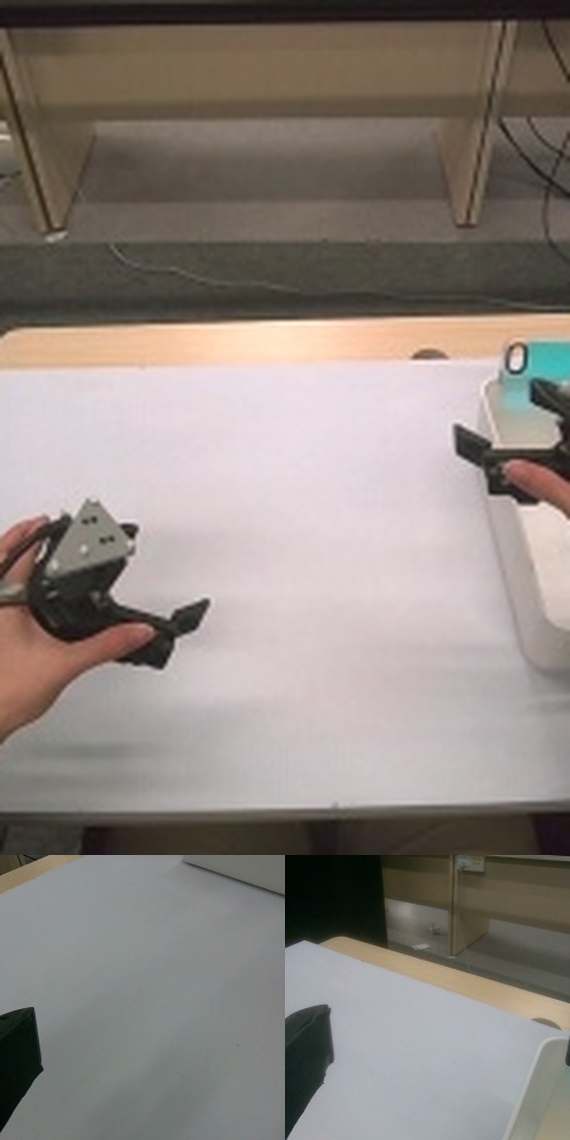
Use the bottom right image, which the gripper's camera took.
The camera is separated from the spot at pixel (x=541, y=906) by 142 cm.
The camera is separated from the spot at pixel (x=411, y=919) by 252 cm.
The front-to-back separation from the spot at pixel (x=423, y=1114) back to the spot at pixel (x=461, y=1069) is 4 cm.
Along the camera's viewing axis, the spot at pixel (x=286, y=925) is 107 cm out.
